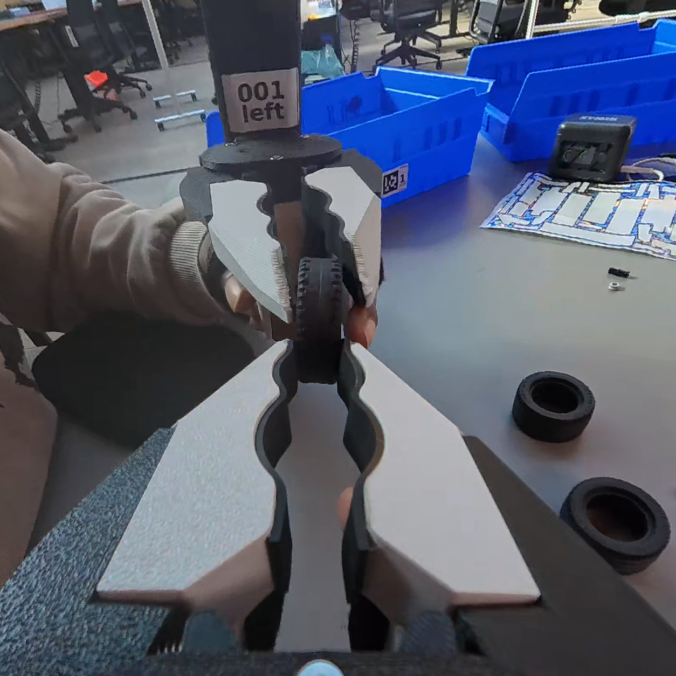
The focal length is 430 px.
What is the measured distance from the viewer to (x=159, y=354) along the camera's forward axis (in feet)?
1.11

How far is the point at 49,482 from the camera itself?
27.1cm

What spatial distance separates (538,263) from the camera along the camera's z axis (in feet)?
1.40

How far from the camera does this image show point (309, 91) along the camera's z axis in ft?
2.07

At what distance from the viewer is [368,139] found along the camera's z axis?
1.582 ft

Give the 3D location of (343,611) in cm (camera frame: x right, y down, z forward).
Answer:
(0.1, 13.5, 19.8)

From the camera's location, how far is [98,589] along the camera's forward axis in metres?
0.06

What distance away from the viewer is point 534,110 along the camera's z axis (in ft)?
1.90

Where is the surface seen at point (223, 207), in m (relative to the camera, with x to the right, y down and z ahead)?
(-0.048, -0.052, 0.184)

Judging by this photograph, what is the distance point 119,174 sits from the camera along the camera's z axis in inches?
122.75

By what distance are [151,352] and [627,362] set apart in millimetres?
354

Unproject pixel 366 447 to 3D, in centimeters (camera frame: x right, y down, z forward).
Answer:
(0.6, 2.7, 10.1)

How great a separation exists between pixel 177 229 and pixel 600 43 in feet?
2.44

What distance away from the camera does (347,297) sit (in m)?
0.16
